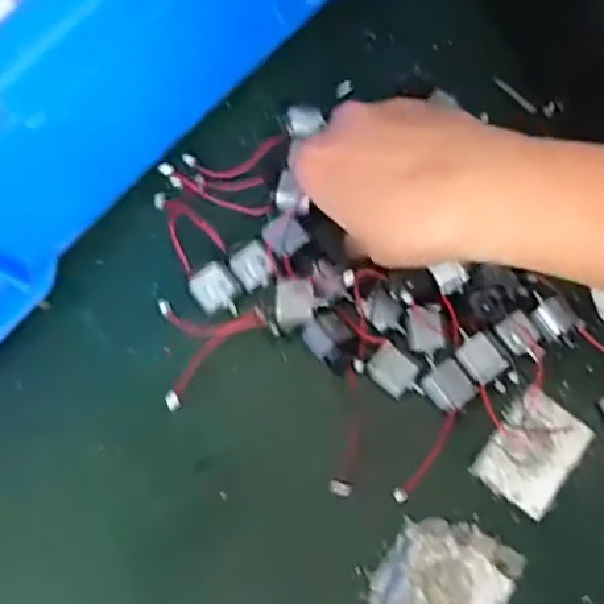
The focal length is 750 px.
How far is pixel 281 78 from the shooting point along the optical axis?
15.57 inches

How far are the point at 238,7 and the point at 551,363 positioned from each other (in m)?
0.22

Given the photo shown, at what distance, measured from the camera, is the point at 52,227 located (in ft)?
1.18

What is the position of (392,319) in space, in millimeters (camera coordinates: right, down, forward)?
(43, 7, 343)

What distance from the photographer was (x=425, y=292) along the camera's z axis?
33.9 centimetres

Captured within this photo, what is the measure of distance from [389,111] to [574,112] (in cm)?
12.7

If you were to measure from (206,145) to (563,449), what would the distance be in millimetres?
228

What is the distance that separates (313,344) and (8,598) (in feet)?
0.64

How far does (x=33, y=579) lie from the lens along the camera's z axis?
0.42 m

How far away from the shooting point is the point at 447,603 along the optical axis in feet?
1.07

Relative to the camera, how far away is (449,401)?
1.078ft

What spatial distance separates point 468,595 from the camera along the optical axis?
1.061ft

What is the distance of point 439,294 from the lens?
0.34 m

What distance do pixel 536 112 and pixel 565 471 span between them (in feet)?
0.58

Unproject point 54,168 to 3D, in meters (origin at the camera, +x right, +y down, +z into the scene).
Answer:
(-0.099, -0.058, 0.335)

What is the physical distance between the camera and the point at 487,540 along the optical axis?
1.073 ft

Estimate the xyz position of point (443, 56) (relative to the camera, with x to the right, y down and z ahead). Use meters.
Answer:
(0.077, -0.133, 0.384)
